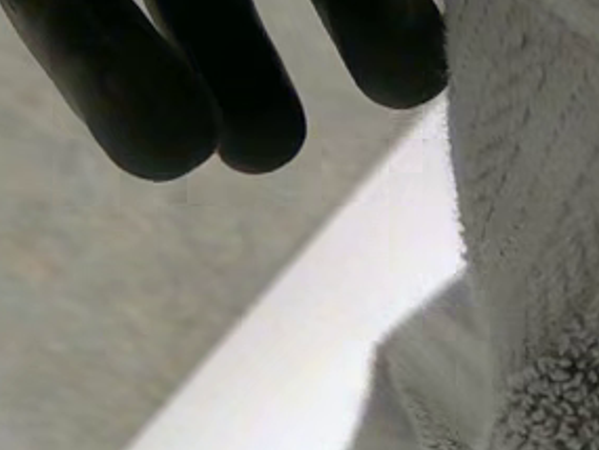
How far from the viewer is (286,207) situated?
2.186ft

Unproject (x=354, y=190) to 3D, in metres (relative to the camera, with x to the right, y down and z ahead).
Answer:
(0.046, -0.029, 0.679)

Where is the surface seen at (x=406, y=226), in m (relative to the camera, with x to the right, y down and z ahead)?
(0.074, 0.000, 0.561)

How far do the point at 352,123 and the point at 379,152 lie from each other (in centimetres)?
3.4

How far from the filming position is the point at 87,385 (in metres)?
0.64

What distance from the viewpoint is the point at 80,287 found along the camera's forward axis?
24.77 inches

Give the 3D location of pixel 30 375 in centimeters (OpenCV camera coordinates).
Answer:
(-19.3, 10.8, 62.8)

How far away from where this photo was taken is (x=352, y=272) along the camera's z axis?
0.57 meters

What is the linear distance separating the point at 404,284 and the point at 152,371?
0.24 m

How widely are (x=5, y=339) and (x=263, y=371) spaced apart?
19.3 centimetres

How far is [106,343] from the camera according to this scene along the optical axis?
641 mm

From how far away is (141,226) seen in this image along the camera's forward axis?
0.64 m

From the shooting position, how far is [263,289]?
670mm

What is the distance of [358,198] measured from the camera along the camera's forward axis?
2.181ft

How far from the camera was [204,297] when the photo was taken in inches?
25.90
